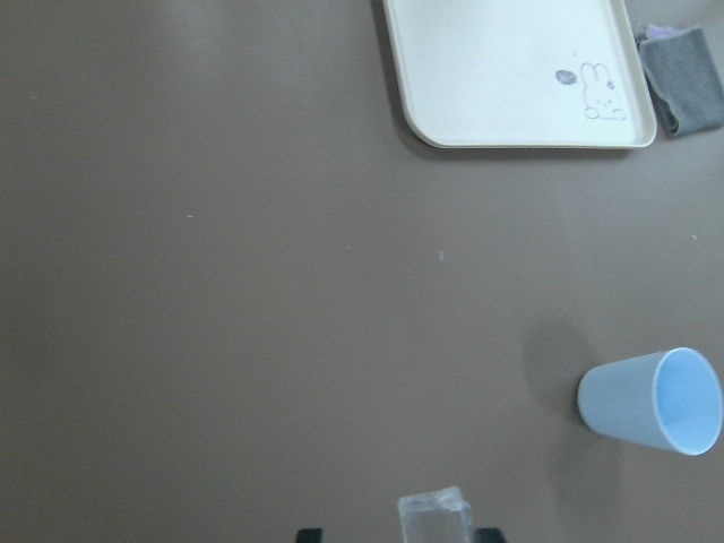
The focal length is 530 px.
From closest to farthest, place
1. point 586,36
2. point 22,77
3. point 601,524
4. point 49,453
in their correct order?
point 49,453 < point 22,77 < point 601,524 < point 586,36

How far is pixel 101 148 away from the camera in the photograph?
33.2 centimetres

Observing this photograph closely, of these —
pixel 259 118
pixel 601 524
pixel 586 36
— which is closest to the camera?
pixel 259 118

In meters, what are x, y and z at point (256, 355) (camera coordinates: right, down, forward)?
(-0.070, 0.053, 0.346)

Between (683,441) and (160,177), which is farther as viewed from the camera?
(683,441)

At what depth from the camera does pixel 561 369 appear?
17.71 inches

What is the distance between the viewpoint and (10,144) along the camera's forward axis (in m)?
0.312

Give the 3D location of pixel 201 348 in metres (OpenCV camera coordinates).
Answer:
(-0.101, 0.047, 0.333)

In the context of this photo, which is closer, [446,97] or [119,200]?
[119,200]

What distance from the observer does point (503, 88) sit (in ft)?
1.603

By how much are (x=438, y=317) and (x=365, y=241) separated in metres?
0.082

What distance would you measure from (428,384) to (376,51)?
27.4 centimetres

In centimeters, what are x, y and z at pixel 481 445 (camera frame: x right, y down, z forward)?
(9.1, 13.0, 40.2)

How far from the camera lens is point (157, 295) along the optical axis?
0.328 meters

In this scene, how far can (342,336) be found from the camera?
1.225ft

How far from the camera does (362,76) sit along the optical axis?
16.80 inches

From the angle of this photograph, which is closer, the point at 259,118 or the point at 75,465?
the point at 75,465

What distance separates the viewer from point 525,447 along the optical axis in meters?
0.418

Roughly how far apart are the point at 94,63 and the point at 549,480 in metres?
0.450

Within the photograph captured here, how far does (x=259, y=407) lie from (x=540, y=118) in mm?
369

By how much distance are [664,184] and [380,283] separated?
0.366 meters

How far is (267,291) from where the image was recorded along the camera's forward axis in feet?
1.173

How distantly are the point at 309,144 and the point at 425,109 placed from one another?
4.50 inches
